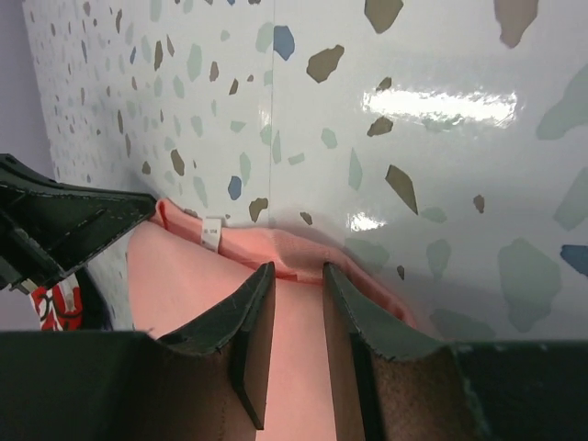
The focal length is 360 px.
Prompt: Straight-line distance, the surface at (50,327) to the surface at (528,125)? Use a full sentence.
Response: The surface at (528,125) lies at a distance from the surface at (50,327) of about 24.8 inches.

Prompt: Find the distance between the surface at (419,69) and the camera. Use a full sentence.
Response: From the viewpoint of this photo, the surface at (419,69) is 4.3 inches away.

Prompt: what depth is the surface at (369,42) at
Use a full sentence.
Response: The surface at (369,42) appears at a camera distance of 4.8 inches.

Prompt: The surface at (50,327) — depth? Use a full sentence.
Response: The camera's distance to the surface at (50,327) comes out to 20.6 inches.

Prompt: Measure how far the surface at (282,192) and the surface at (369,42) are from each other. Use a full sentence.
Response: distance from the surface at (282,192) to the surface at (369,42) is roughly 3.0 inches

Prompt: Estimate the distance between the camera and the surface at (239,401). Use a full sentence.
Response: Relative to the camera, the surface at (239,401) sits at a depth of 2.8 inches.

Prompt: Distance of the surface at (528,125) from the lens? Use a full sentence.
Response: Relative to the camera, the surface at (528,125) sits at a depth of 3.6 inches.

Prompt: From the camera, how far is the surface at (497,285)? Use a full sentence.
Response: From where the picture was taken, the surface at (497,285) is about 4.2 inches away.

